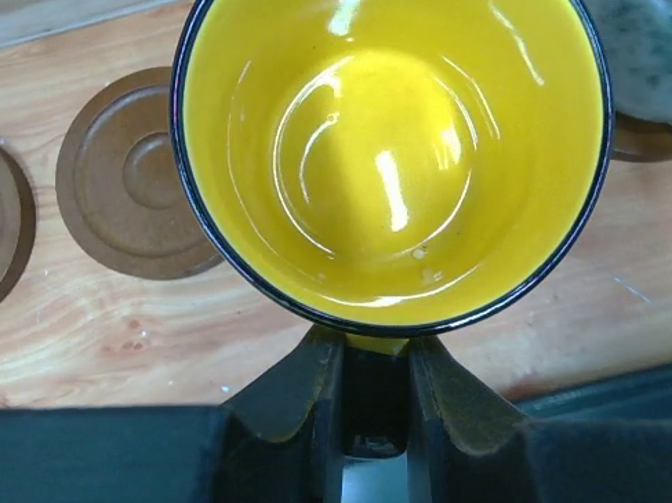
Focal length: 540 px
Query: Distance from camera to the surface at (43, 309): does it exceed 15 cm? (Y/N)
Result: Y
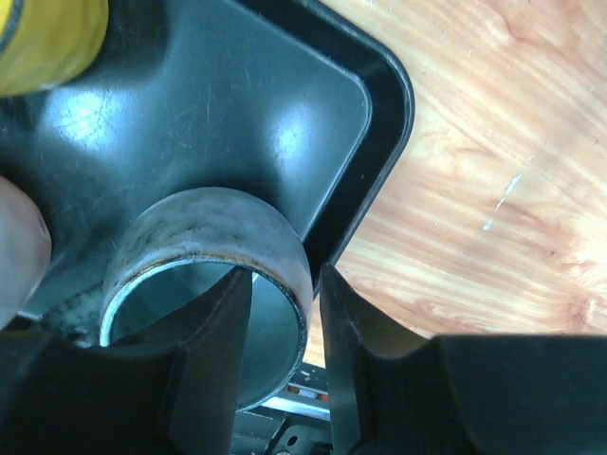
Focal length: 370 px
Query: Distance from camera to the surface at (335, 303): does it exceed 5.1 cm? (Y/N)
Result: Y
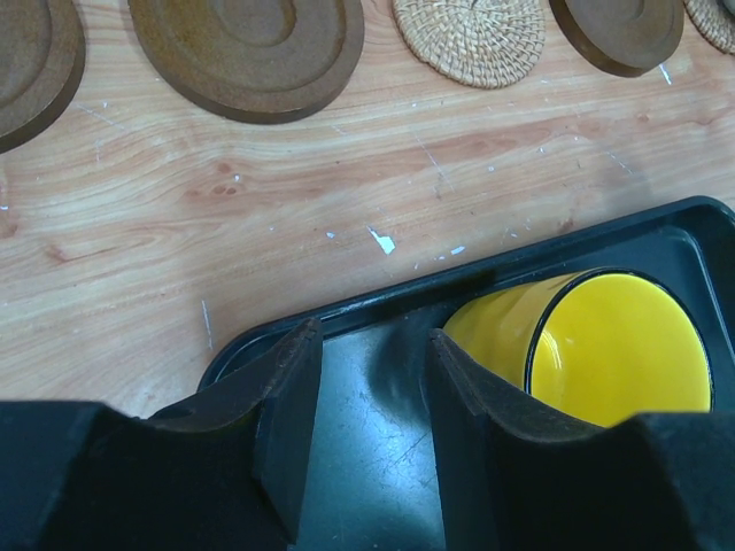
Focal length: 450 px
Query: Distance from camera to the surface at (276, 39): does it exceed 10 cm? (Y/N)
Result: Y
